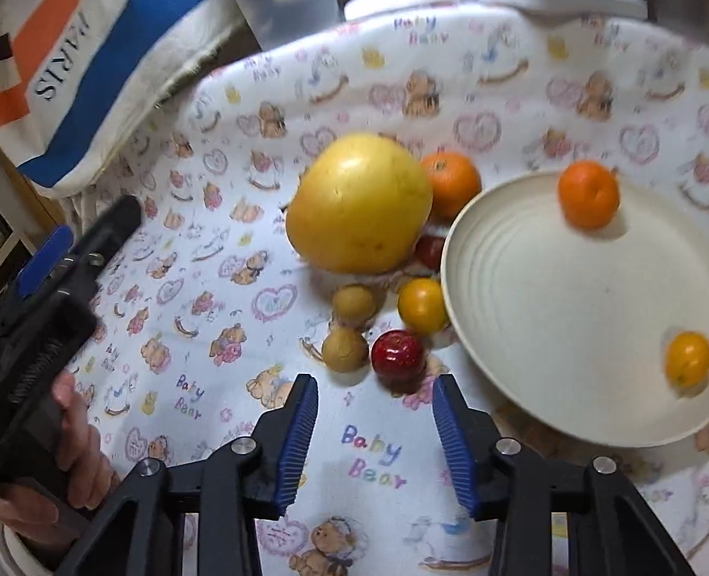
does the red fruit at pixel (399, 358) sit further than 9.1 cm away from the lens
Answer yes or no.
Yes
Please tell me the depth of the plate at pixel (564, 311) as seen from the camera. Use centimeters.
Around 15.5 cm
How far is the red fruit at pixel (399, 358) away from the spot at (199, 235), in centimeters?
Around 27.8 cm
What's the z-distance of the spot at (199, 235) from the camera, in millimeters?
Around 334 mm
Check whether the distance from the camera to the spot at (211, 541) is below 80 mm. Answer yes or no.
Yes
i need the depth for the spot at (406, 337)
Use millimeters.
Around 158 mm
